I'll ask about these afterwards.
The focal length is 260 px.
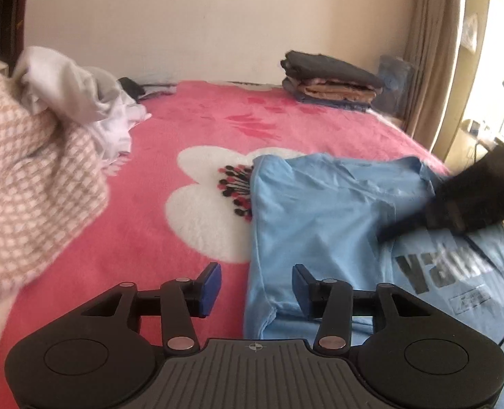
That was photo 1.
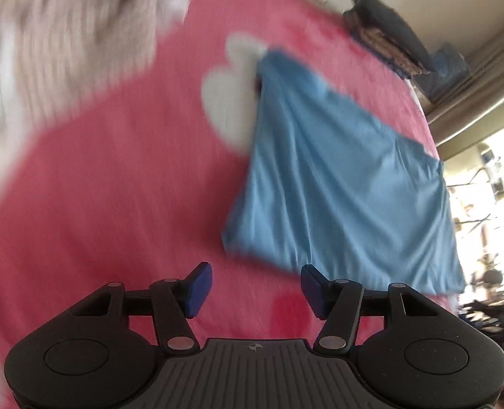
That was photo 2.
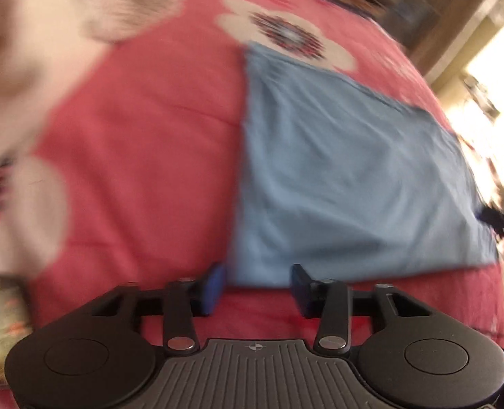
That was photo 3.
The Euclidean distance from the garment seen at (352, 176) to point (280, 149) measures 80 millimeters.
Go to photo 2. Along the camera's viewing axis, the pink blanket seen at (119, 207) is 166 millimeters out.
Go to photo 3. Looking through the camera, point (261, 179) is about 198 millimeters away.
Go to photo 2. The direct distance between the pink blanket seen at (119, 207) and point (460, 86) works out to 1874 millimeters.
